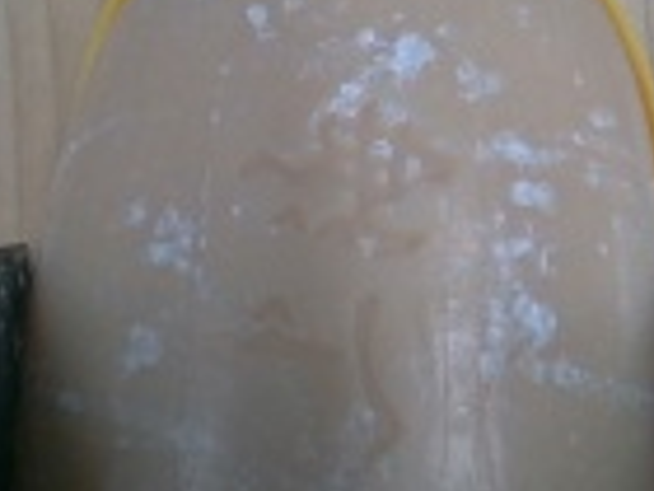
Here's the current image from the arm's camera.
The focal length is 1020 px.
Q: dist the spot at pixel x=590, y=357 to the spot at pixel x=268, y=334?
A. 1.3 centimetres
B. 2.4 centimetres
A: B.
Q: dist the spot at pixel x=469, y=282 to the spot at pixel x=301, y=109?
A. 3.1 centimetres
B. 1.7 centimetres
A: B.
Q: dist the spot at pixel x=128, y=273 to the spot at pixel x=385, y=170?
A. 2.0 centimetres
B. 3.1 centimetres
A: A.
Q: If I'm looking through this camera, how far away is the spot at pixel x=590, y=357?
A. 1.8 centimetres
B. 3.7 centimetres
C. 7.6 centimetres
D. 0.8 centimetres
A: C.
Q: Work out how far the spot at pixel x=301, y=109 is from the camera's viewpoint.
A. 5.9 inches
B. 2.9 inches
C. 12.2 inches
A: B.
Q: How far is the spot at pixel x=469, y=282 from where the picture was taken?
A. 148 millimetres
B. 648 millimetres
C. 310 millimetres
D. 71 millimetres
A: D.
